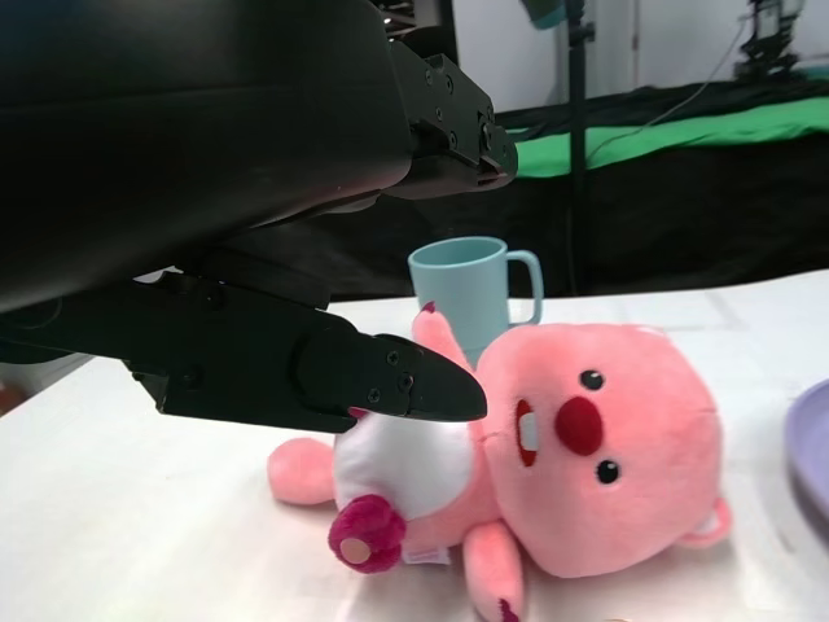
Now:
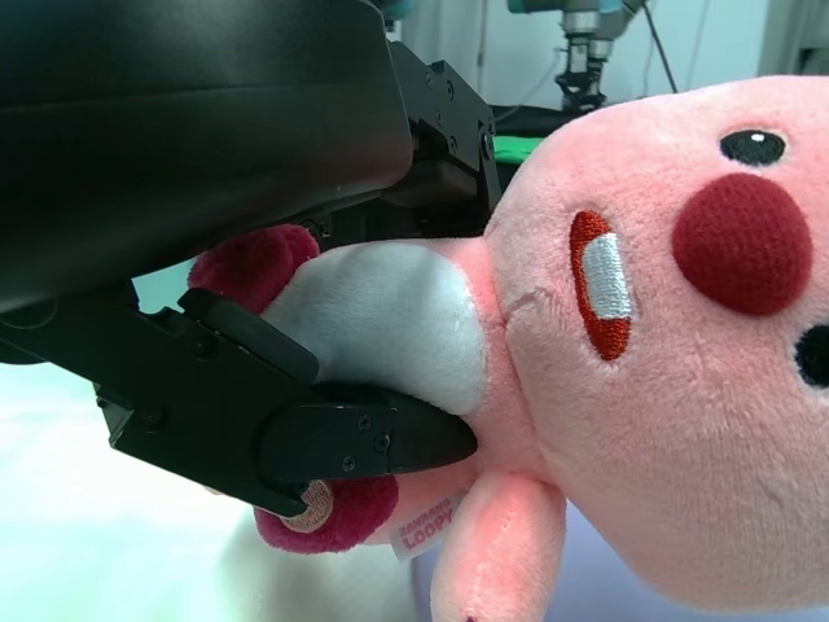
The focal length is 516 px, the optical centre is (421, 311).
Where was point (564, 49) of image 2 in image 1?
[749, 16]
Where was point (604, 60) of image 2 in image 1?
[795, 16]
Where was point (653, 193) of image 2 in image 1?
moved
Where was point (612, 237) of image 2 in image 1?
moved
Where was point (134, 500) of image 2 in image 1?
hidden
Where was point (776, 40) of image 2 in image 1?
out of view
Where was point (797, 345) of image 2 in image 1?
moved
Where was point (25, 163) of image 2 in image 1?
on the gripper
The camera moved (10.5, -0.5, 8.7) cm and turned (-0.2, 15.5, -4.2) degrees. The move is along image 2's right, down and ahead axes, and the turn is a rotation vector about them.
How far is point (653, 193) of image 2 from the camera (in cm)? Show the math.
In image 1: it moved, so can't triangulate
Estimated depth ≈ 8.1 cm
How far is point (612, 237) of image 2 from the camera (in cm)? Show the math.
In image 1: it moved, so can't triangulate
Estimated depth ≈ 8.3 cm
